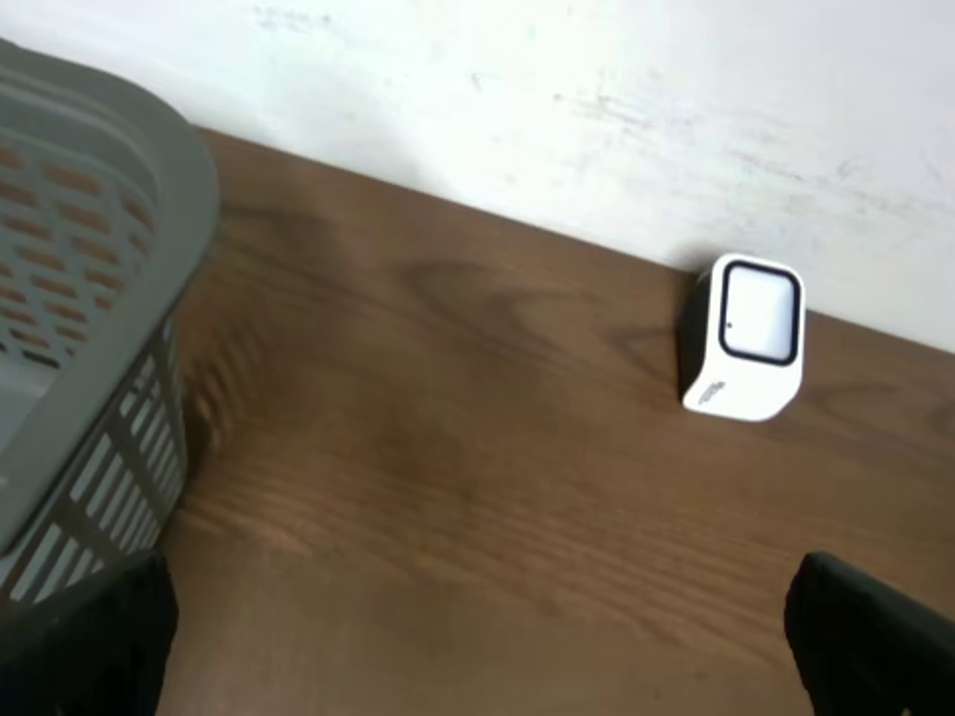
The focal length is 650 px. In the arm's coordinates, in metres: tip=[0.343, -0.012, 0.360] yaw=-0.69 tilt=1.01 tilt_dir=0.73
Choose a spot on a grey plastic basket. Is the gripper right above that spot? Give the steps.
Grey plastic basket: at (26, 197)
Going straight down, the gripper lands at: (335, 704)
Gap right in the image ~ -0.195 m
Gap up in the image ~ 0.224 m
Image right, in the arm's axes = (cos(yaw), sin(yaw)) = (cos(-0.69), sin(-0.69)) = (0.771, -0.637)
Image up, in the arm's axes = (-sin(yaw), cos(yaw)) = (0.637, 0.771)
Move = gap right * image right + gap up * image up = -0.195 * (0.771, -0.637) + 0.224 * (0.637, 0.771) = (-0.008, 0.297) m
New position = tip + move = (0.343, -0.012) + (-0.008, 0.297) = (0.335, 0.285) m
Length of the move = sqrt((-0.008)**2 + 0.297**2) = 0.297 m
Lined up (within 0.02 m)? 0.297 >= 0.02, so no
